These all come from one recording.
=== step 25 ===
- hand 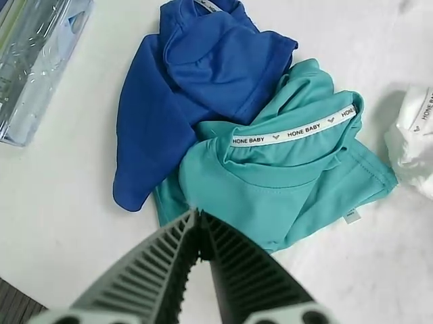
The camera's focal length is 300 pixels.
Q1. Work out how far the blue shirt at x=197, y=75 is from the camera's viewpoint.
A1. 30.3 centimetres

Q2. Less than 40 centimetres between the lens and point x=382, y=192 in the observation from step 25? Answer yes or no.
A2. Yes

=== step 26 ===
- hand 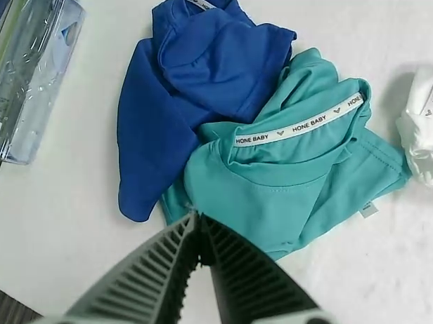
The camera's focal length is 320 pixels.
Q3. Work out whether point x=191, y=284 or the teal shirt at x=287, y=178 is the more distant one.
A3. Point x=191, y=284

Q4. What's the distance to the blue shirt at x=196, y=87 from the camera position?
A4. 29.9 centimetres

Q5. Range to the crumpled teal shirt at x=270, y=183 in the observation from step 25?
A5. 26.3 centimetres

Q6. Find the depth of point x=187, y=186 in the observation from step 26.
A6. 29.4 centimetres

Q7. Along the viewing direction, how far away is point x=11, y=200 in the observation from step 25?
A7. 38.3 centimetres

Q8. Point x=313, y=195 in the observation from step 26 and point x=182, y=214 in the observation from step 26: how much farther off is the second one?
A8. 5.2 centimetres

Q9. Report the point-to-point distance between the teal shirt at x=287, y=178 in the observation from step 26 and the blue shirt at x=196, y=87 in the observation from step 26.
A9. 12.1 centimetres

